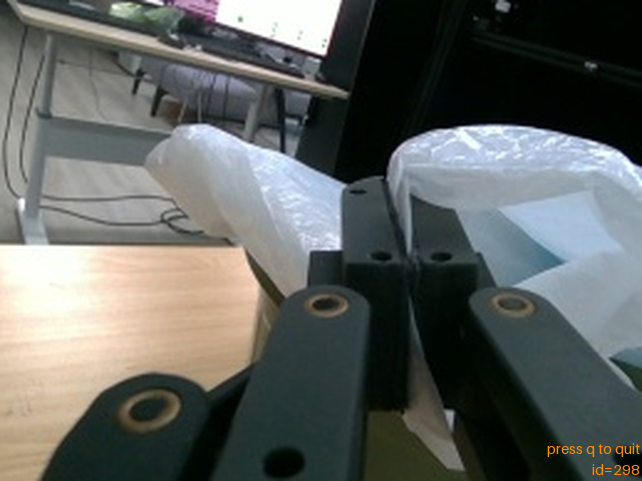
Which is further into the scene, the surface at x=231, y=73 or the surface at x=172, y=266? surface at x=231, y=73
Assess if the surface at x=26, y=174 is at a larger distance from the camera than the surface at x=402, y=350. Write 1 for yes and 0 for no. 1
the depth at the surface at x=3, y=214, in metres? 1.91
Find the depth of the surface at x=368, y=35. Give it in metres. 1.74
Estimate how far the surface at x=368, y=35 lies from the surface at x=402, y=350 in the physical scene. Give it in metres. 1.79
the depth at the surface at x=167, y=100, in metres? 4.08
